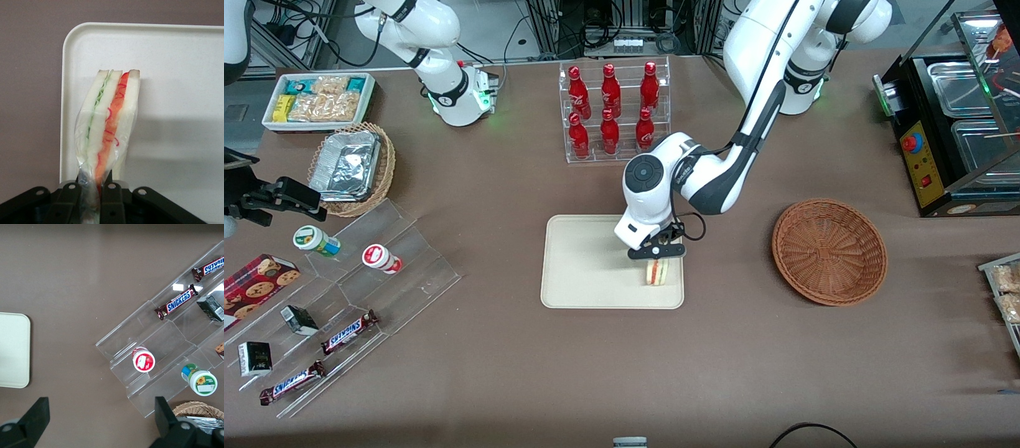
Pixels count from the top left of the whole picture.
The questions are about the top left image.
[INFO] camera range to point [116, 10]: 22.6 cm.
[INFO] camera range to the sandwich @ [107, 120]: 15.3 cm.
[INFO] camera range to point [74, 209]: 9.3 cm.
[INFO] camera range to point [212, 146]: 23.0 cm.
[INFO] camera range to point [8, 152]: 26.8 cm.
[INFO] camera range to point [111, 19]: 22.8 cm.
